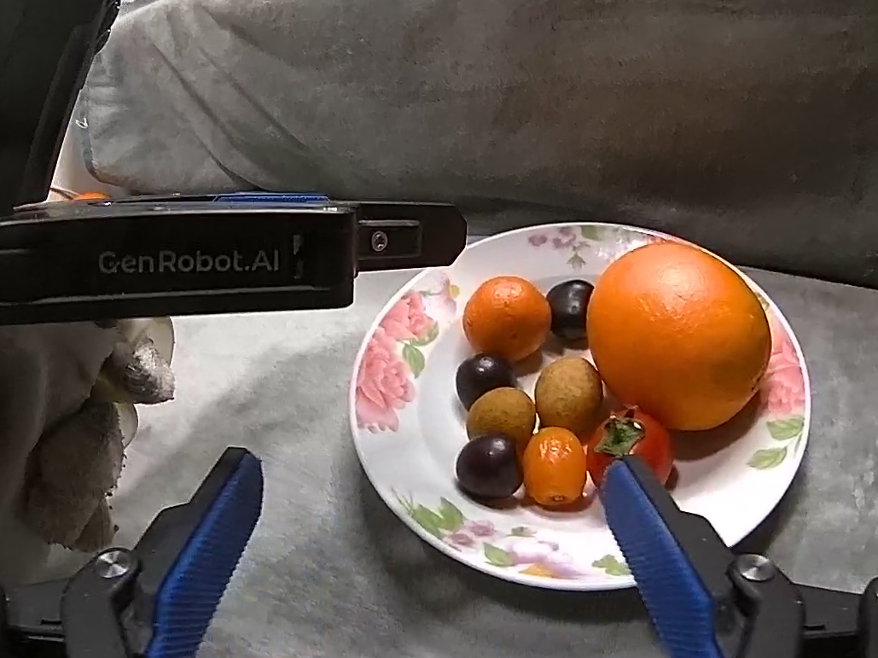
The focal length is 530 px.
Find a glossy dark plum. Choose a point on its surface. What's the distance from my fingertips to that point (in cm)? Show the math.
Where the fingertips would meet: at (433, 464), depth ≈ 12.9 cm
Glossy dark plum: at (490, 460), depth ≈ 17.0 cm
Ahead = object depth − fingertip depth = 17.0 − 12.9 = 4.1 cm
Right of the fingertips ≈ 1.9 cm
Down from the fingertips ≈ 1.1 cm
Distance = √(ahead² + right² + down²) = √(4.1² + 1.9² + 1.1²) = 4.7 cm
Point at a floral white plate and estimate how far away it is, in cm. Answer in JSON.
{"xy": [735, 472], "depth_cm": 15.3}
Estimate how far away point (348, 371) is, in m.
0.254
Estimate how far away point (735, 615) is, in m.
0.060
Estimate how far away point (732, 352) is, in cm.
14.7
